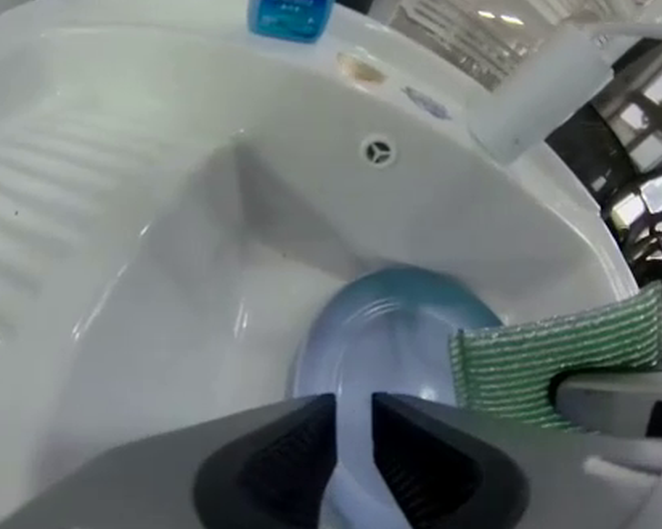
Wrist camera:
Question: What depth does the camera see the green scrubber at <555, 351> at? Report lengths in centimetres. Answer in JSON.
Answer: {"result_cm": 8.3}

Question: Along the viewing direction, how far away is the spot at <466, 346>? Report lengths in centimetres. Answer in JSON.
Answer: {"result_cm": 11.5}

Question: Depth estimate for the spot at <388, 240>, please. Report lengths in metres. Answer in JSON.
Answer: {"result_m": 0.216}

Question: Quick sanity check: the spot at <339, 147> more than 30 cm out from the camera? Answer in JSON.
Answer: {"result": false}

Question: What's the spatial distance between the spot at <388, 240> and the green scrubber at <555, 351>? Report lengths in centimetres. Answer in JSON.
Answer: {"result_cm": 15.7}

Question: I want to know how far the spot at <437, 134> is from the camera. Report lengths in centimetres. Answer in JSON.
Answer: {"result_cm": 14.2}

